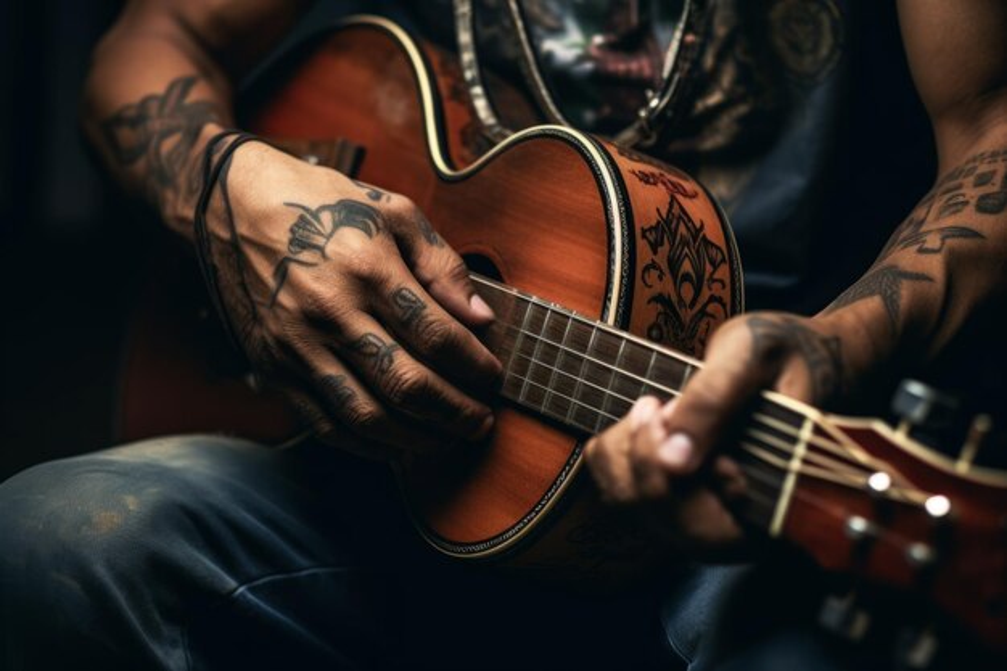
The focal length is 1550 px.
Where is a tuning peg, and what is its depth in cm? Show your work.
Location: (922, 406)
Opposite edges: (891, 399), (954, 412)
Size in the image = √((954 − 891)² + (412 − 399)²) = 64 px
Physical size ≈ 3.3 cm
Depth = focal length × physical size / size in the image = 1550 × 3.3 / 64 = 79.9 cm
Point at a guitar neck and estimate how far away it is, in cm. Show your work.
Location: (618, 377)
Opposite edges: (473, 280), (792, 473)
Size in the image = √((792 − 473)² + (473 − 280)²) = 373 px
Physical size ≈ 23.9 cm
Depth = focal length × physical size / size in the image = 1550 × 23.9 / 373 = 99.3 cm
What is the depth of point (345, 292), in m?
1.074
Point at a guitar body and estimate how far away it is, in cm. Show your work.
Location: (510, 235)
Opposite edges: (361, 18), (631, 559)
Size in the image = √((631 − 361)² + (559 − 18)²) = 605 px
Physical size ≈ 42.2 cm
Depth = focal length × physical size / size in the image = 1550 × 42.2 / 605 = 108.1 cm
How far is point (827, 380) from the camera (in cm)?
89.3
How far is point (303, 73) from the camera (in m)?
1.401
